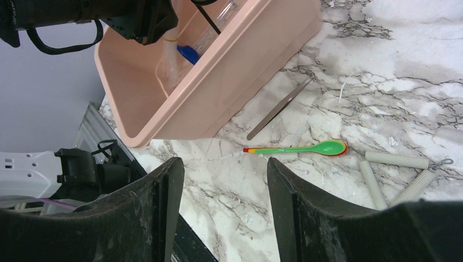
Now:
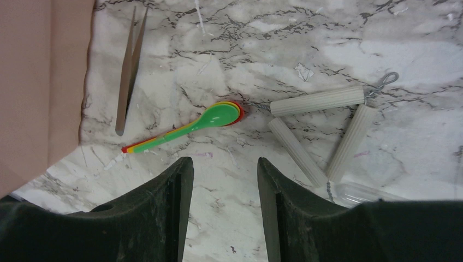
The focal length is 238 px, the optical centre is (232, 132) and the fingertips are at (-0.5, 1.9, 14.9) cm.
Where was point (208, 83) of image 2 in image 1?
[329, 128]
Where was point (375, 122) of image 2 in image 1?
[432, 185]
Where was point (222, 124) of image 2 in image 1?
[328, 154]
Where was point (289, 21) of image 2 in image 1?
[393, 113]
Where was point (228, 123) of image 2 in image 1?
[333, 154]
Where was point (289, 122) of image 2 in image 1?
[372, 168]
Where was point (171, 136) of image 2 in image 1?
[286, 150]
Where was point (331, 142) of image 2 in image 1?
[397, 189]
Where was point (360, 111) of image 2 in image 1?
[423, 173]
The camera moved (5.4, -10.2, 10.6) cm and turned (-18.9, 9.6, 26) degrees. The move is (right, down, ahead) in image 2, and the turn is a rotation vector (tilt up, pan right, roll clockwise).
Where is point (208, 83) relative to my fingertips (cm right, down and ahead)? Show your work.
Same point in image 1: (329, 128)
Lens distortion: small
With the camera's turn undone = (329, 128) rotated by (18.9, -9.6, -26) degrees = (263, 15)
Parallax in y = 15 - 83 = -68 px
Pixels from centre = 15 - 132 = -117 px
Depth = (focal length * move down - pixels from centre * move ahead) / parallax = (238 * (-10.2) - (-117) * 10.6) / (-68) = (-2427.6 - (-1240.2)) / (-68) = -1187.4 / (-68) = 17.5 cm
Right of the camera = (x - centre x) * depth / focal length = (208 - 232) * 17.5 / 238 = -1.8 cm
Down from the camera = (y - centre y) * depth / focal length = (83 - 132) * 17.5 / 238 = -3.6 cm
From the fingertips = (right, down, depth) - fingertips = (-1.8, -3.6, 17.5) - (-0.5, 1.9, 14.9) = (-1.3, -5.5, 2.6) cm
Is that point where the fingertips would close? no
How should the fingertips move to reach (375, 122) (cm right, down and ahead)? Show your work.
Same point in image 1: (432, 185)
Lens distortion: small
With the camera's turn undone = (432, 185) rotated by (18.9, -9.6, -26) degrees = (365, 29)
Parallax in y = 29 - 122 = -93 px
Pixels from centre = 29 - 132 = -103 px
Depth = (focal length * move down - pixels from centre * move ahead) / parallax = (238 * (-10.2) - (-103) * 10.6) / (-93) = (-2427.6 - (-1091.8)) / (-93) = -1335.8 / (-93) = 14.4 cm
Right of the camera = (x - centre x) * depth / focal length = (375 - 232) * 14.4 / 238 = 8.7 cm
Down from the camera = (y - centre y) * depth / focal length = (122 - 132) * 14.4 / 238 = -0.6 cm
From the fingertips = (right, down, depth) - fingertips = (8.7, -0.6, 14.4) - (-0.5, 1.9, 14.9) = (9.2, -2.5, -0.5) cm
Is that point where the fingertips would close? no
